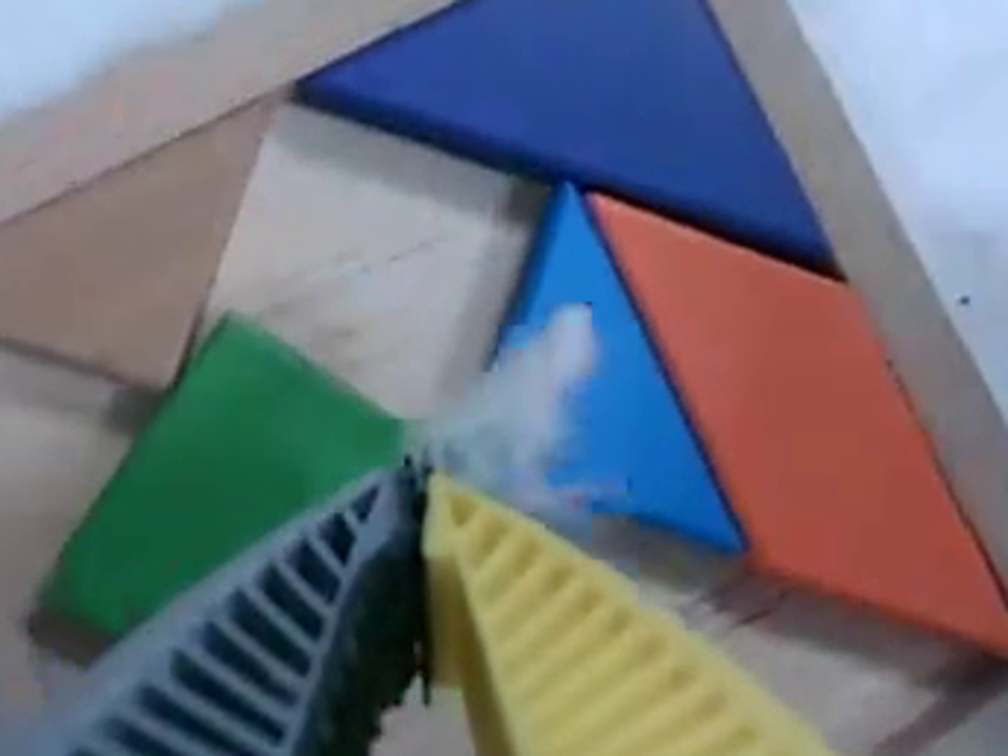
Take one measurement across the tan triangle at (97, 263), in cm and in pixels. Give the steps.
Physical span ≈ 2.4 cm
Edge pixels: (64, 194), (157, 387)
Span in pixels = √((157 - 64)² + (387 - 194)²) = 214 px
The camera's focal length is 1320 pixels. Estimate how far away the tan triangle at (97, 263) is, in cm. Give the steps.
Depth = focal length · physical span / span in pixels = 1320 · 2.4 / 214 = 14.8 cm
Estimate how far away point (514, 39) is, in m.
0.157
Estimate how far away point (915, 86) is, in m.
0.174
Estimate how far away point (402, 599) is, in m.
0.116
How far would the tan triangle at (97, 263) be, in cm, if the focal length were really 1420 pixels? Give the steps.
Depth = focal length · physical span / span in pixels = 1420 · 2.4 / 214 = 15.9 cm
